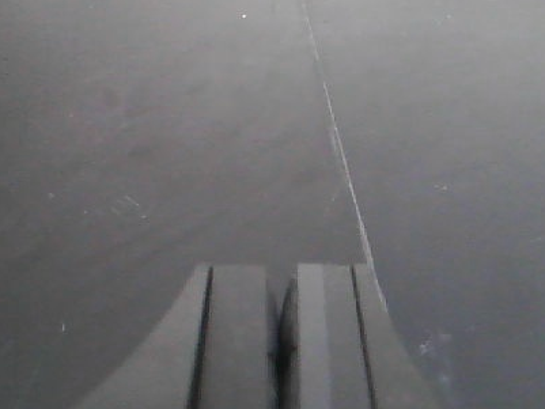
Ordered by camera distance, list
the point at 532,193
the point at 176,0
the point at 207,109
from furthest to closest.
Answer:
1. the point at 176,0
2. the point at 207,109
3. the point at 532,193

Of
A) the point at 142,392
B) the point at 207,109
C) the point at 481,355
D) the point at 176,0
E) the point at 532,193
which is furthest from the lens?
the point at 176,0

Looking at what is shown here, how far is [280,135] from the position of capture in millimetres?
388

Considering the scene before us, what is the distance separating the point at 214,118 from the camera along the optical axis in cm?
40.7

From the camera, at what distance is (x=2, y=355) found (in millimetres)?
283

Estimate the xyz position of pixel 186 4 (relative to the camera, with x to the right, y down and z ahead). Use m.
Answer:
(-0.071, -0.166, 0.547)

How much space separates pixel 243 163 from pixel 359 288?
0.270m

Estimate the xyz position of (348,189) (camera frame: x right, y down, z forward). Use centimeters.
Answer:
(3.9, -0.8, 34.4)

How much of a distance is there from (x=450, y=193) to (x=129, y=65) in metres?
0.250

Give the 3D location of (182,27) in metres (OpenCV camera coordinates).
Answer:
(-0.070, -0.137, 0.512)

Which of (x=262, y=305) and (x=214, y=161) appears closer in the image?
(x=262, y=305)

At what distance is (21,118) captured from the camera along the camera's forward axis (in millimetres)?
424

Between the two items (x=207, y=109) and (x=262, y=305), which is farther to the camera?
(x=207, y=109)

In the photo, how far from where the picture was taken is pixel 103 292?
0.988ft

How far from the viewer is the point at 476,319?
0.904ft

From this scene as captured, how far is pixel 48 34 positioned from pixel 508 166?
0.361 metres

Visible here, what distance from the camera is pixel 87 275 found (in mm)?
310

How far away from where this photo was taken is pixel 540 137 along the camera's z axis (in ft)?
1.199

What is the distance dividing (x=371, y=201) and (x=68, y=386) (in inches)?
6.34

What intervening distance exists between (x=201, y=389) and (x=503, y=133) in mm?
322

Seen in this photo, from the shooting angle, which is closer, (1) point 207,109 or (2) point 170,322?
(2) point 170,322

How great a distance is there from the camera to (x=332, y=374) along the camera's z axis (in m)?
0.086

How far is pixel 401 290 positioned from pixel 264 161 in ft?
0.375
